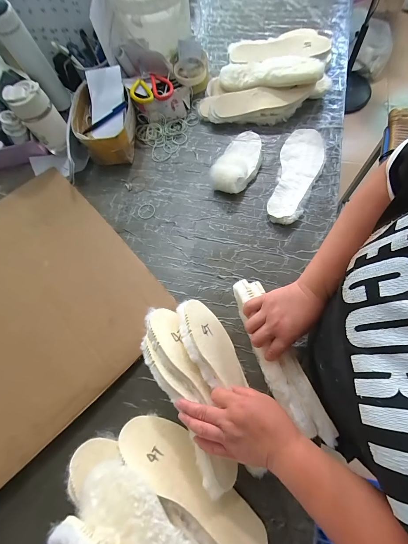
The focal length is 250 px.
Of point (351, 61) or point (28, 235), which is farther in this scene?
point (351, 61)

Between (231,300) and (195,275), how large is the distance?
93 mm

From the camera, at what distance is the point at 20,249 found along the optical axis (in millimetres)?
589

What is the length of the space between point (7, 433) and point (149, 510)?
0.281 m

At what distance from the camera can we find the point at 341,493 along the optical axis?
273 mm

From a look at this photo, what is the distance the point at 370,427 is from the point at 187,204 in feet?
1.727

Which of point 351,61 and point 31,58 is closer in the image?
point 31,58

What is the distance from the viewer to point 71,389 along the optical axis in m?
0.461

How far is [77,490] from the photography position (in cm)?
38.8

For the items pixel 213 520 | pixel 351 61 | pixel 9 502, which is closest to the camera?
pixel 213 520

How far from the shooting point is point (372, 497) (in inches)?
10.39

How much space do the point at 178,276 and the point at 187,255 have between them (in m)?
0.051

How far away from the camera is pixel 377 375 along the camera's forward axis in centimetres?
20.4

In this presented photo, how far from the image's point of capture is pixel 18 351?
491mm

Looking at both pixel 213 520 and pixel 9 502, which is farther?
pixel 9 502

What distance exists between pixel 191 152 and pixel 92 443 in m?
0.653

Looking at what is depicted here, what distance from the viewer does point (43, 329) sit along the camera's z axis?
0.509m

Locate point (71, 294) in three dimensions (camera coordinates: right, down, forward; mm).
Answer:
(-277, 46, 544)

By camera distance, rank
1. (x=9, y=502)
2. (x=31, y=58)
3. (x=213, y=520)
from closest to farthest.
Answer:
(x=213, y=520)
(x=9, y=502)
(x=31, y=58)

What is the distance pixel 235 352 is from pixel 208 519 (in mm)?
232

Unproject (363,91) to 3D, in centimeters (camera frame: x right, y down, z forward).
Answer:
(120.1, -136.0, 179.1)

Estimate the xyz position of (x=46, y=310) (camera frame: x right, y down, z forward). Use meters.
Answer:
(-0.318, 0.078, 0.527)

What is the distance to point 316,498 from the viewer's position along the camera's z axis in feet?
0.918
